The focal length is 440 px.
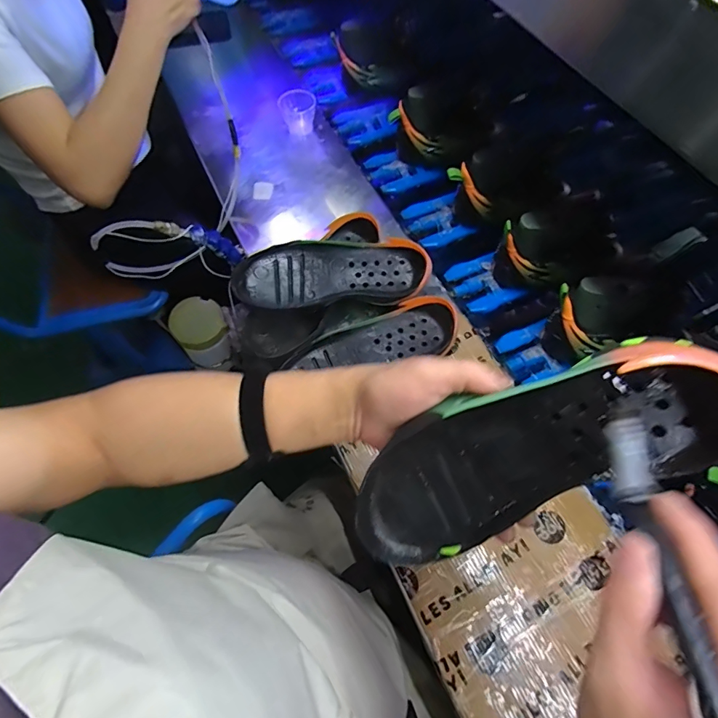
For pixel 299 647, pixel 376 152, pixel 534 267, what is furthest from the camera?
pixel 376 152

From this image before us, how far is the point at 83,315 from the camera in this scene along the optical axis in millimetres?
952

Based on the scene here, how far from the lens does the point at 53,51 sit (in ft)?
2.032

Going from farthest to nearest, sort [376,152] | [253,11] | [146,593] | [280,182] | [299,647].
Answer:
[253,11] > [376,152] > [280,182] > [299,647] > [146,593]

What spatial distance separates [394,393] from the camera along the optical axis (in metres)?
0.311

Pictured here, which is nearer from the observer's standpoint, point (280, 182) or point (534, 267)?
point (534, 267)

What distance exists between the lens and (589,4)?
80.1 cm

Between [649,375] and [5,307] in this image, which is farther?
[5,307]

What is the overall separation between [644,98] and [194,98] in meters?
0.949

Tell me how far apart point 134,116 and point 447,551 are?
2.107ft

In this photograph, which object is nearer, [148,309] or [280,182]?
[280,182]

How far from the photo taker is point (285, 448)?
36.5cm

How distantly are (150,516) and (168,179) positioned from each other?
2.960ft

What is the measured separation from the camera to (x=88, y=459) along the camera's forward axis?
1.059ft

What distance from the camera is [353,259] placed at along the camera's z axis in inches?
23.53

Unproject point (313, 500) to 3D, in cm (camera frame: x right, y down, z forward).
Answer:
(-6.4, 19.8, 61.8)

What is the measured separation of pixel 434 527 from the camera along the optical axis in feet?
1.074

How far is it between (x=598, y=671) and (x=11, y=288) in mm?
1432

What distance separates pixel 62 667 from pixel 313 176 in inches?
28.55

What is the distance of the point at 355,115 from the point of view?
882mm

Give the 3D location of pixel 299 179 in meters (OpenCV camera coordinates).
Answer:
(-0.102, -0.308, 0.758)

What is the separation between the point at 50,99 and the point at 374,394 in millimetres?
602

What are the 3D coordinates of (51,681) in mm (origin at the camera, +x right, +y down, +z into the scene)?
(-123, 130, 177)
